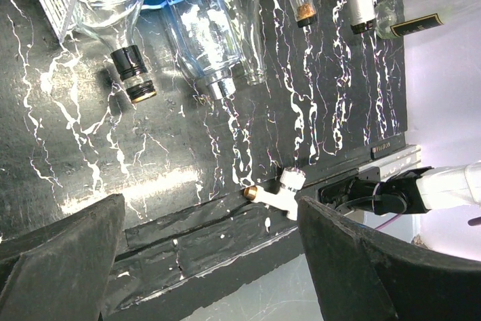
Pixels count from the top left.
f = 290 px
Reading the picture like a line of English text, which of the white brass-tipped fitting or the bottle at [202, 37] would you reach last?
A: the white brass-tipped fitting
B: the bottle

A

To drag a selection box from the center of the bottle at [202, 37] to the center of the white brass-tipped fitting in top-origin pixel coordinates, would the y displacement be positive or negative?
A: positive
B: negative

A

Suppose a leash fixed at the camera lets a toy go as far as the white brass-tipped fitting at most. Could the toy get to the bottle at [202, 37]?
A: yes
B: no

A

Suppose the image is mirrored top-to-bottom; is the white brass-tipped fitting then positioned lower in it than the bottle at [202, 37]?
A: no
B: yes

A

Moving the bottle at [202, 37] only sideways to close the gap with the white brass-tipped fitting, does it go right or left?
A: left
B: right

B

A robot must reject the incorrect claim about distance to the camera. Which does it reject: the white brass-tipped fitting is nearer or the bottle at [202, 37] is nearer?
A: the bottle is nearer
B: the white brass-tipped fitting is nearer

B

